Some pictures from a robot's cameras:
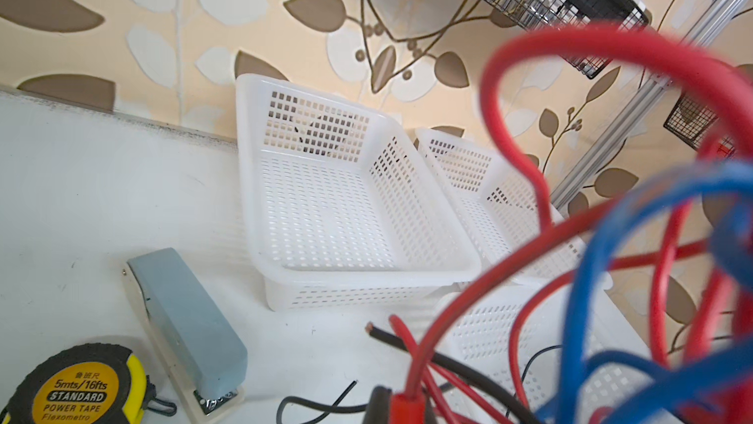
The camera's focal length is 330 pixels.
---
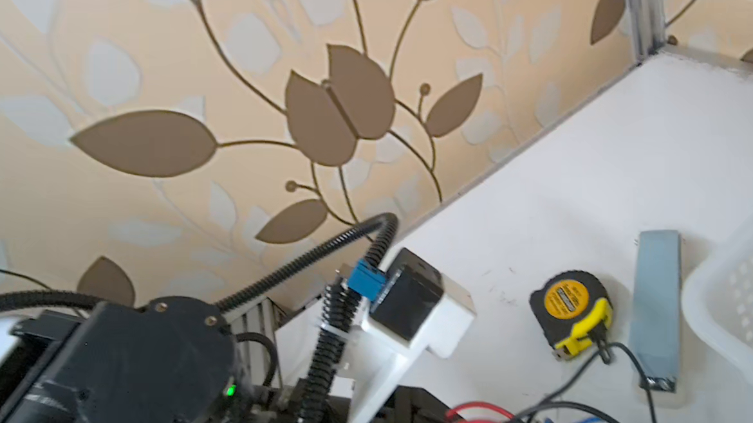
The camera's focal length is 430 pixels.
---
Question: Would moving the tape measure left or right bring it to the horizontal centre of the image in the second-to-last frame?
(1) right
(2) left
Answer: 1

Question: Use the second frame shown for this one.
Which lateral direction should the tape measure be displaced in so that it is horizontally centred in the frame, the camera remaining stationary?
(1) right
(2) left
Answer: 2

